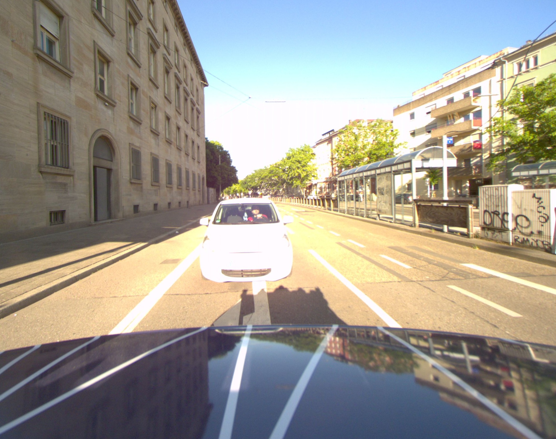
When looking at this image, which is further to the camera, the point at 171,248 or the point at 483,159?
the point at 483,159

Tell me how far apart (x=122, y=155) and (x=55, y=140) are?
4589 millimetres

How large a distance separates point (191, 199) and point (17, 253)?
24.0 metres

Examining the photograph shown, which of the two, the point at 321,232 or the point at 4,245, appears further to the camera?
the point at 321,232

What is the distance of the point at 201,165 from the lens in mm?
35906

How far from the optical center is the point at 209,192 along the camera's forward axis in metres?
47.2

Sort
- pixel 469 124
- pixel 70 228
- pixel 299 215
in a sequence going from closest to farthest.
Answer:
pixel 70 228 → pixel 299 215 → pixel 469 124

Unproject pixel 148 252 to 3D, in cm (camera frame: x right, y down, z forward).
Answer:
(-414, 103, 770)

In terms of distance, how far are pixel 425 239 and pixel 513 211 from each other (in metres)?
2.51

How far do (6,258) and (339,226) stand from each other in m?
11.9

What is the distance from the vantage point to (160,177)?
19403 millimetres

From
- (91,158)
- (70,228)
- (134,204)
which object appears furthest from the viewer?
(134,204)

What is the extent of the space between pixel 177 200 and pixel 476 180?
39.3 m

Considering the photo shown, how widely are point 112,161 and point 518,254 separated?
53.6 feet

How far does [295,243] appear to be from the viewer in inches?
343

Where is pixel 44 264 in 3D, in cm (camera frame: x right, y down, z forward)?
(-563, 108, 559)

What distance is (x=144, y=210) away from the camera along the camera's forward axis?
16.6 metres

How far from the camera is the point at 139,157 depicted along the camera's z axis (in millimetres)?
15452

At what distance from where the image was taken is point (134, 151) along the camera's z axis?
14741 millimetres

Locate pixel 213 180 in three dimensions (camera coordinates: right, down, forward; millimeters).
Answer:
(-13814, -8147, 51004)

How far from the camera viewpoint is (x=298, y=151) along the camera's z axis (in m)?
65.6

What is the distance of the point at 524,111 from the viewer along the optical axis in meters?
22.9

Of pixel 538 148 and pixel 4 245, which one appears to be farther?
pixel 538 148
